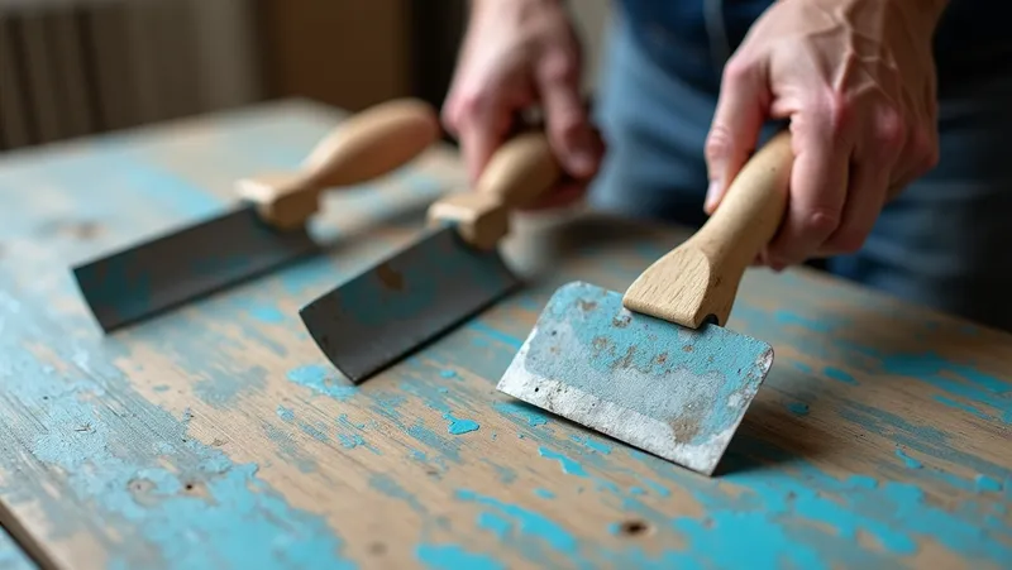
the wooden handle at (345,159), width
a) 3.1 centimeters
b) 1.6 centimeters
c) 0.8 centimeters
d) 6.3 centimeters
a) 3.1 centimeters
